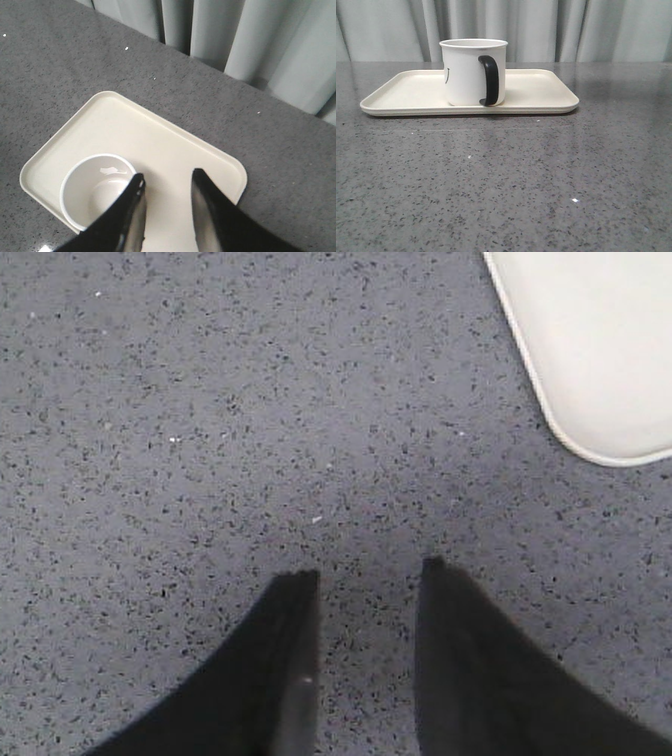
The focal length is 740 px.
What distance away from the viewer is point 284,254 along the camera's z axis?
0.380 m

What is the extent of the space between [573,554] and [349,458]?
0.110 meters

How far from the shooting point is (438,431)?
1.137 feet

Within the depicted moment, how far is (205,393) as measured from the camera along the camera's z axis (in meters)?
0.365

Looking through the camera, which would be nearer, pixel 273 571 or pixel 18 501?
pixel 273 571

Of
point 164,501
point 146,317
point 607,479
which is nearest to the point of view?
point 607,479

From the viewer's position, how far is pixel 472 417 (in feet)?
1.136

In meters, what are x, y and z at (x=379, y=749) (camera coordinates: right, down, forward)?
(0.018, 0.101, 0.316)

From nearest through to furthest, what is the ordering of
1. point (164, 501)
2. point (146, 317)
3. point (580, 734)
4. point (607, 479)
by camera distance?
point (580, 734)
point (607, 479)
point (164, 501)
point (146, 317)

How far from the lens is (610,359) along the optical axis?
0.344 m

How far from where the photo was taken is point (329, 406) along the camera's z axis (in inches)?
14.02

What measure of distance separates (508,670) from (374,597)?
0.246m

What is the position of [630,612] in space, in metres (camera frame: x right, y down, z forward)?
(0.126, 0.046, 0.317)

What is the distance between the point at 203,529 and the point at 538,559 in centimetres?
15.3

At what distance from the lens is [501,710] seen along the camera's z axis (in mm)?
78

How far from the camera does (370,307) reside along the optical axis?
1.203 ft

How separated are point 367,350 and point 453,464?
0.073 metres

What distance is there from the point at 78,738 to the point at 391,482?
0.175 metres

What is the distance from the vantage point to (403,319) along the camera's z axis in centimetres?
36.3

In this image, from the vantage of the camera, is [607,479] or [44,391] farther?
[44,391]

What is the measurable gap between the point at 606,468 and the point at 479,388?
0.070m

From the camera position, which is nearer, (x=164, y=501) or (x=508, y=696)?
(x=508, y=696)

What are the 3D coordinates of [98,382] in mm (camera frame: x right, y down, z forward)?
(-119, -61, 373)
